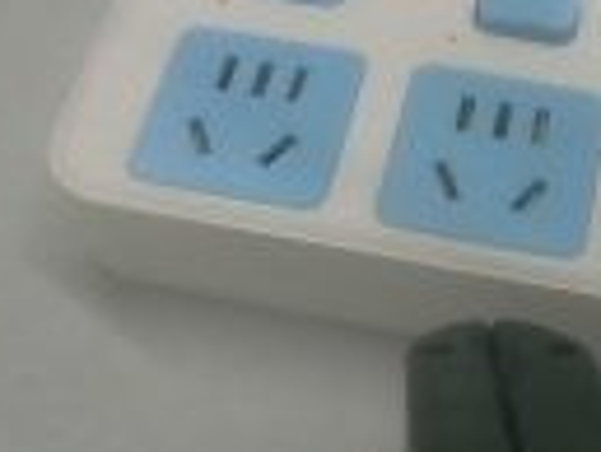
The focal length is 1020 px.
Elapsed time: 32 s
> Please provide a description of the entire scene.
A white power strip with light blue socket panels rests on a plain, pale grey surface. Dark gripper fingers are visible at the lower right edge of the view, and the image is somewhat blurry.
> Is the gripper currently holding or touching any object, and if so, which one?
The gripper does not appear to be holding anything.
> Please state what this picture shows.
The picture shows a white and blue power strip on a pale surface, with dark gripper fingers in the lower right corner.
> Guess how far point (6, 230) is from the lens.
20.5 cm.
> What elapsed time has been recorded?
The recorded elapsed time is 32 seconds.
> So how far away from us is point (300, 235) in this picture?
16.4 cm.
